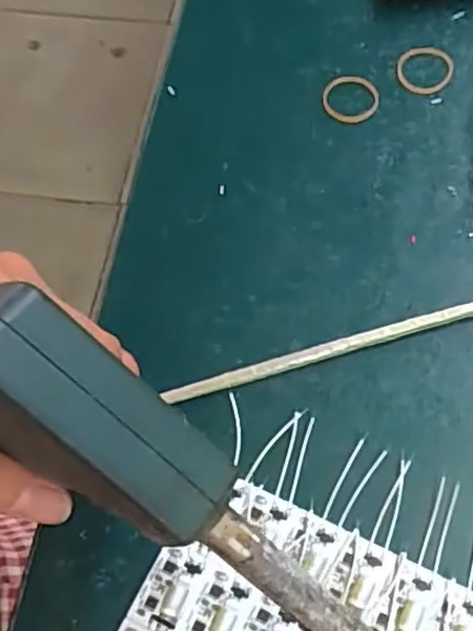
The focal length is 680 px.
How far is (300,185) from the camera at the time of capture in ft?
1.156

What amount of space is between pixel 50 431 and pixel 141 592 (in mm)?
143

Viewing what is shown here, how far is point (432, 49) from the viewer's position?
0.365 meters

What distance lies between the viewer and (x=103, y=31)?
1.368m

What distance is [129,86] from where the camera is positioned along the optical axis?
1405 mm

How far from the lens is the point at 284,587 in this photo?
0.673 ft

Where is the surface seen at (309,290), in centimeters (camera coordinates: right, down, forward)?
(3.8, -1.1, 33.4)

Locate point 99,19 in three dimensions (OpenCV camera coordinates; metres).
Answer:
(-0.234, -0.539, 1.362)

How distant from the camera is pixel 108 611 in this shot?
11.54 inches

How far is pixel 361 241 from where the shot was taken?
1.100 feet

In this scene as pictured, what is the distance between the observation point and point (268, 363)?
314mm

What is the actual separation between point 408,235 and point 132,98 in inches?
46.56

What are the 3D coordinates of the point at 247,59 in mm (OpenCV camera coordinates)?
(10, -138, 384)

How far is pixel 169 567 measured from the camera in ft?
0.959

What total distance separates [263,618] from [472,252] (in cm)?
19.2

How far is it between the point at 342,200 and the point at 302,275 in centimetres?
4.4
